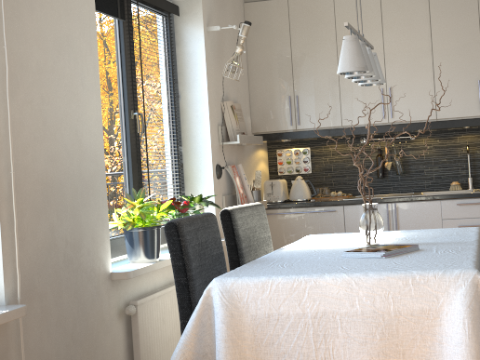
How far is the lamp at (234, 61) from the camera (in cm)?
546.9
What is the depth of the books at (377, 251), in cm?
332.3
